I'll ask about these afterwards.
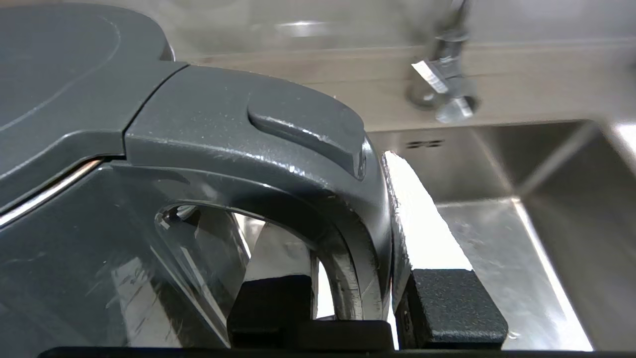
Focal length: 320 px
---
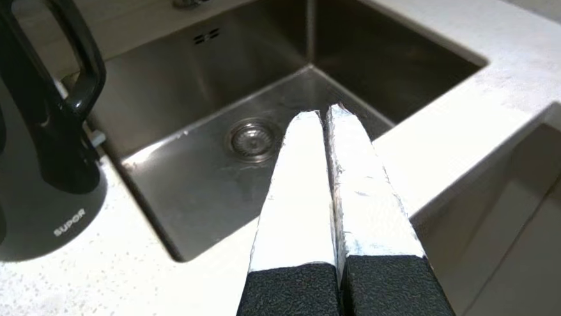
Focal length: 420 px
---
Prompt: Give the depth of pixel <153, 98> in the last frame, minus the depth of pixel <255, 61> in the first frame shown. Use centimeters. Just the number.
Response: 31.1

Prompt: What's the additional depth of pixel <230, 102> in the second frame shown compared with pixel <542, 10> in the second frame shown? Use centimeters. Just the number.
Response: 20.3

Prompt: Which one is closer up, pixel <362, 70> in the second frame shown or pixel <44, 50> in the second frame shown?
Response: pixel <44, 50> in the second frame shown

